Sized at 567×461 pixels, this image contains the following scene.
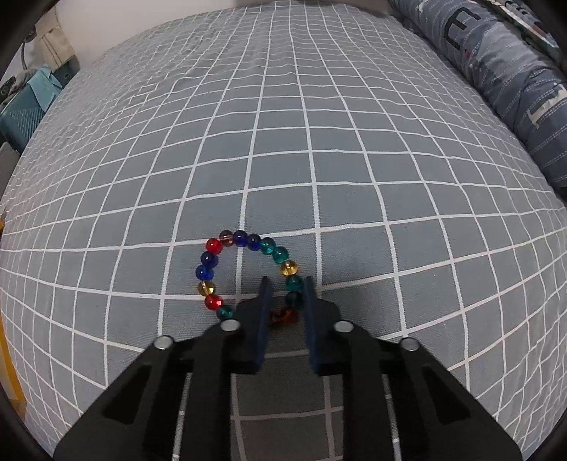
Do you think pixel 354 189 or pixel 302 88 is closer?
pixel 354 189

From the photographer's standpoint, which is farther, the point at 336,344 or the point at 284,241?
the point at 284,241

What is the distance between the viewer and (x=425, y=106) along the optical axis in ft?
0.759

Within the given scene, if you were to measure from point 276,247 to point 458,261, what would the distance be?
0.132m

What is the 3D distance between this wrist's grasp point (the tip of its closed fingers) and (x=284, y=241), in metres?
0.031

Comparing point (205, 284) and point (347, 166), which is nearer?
point (205, 284)

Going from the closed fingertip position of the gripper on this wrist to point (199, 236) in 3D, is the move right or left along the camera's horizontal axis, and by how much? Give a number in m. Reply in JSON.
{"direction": "left", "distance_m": 0.061}

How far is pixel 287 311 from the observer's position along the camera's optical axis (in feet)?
0.375

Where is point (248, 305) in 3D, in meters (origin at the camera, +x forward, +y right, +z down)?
(0.091, -0.018, 0.033)

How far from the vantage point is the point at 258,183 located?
158 mm

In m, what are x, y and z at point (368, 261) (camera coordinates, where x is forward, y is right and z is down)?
(0.128, 0.048, 0.019)

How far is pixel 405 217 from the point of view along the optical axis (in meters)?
0.143

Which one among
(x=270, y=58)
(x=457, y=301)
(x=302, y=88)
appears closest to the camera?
(x=457, y=301)

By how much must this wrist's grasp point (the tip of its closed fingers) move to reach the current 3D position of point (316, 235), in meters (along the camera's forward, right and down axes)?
(0.008, 0.016, -0.034)

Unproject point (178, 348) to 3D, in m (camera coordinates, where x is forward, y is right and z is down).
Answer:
(0.063, -0.040, 0.042)

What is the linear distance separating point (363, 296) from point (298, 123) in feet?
0.545

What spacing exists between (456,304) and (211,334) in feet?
0.484

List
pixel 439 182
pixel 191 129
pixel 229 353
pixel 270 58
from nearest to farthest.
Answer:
pixel 229 353
pixel 439 182
pixel 191 129
pixel 270 58

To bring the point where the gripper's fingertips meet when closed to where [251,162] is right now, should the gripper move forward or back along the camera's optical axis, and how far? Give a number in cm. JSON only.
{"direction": "forward", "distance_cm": 4.0}

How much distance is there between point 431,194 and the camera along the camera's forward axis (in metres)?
0.154

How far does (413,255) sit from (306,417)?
0.392ft

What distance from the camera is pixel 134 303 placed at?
114 mm

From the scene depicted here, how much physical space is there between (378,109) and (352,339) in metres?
0.251

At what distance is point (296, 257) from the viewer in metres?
0.130

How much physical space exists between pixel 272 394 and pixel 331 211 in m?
0.120

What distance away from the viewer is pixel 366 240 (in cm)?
13.5

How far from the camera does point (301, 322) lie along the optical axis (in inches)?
4.40
